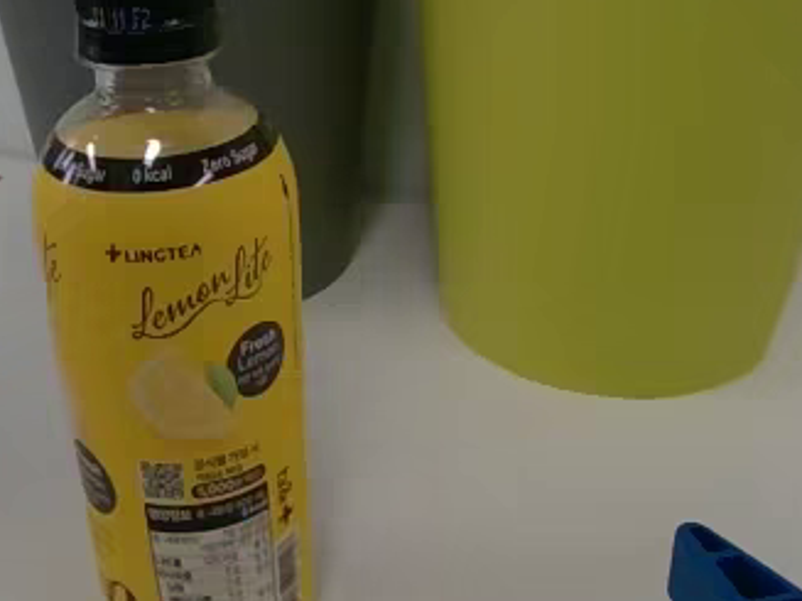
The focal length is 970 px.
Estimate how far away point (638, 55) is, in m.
0.33
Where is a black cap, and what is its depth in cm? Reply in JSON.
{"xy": [131, 1], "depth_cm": 19.6}
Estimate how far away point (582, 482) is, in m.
0.36
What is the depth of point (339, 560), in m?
0.33
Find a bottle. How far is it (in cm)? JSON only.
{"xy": [168, 236], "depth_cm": 20.5}
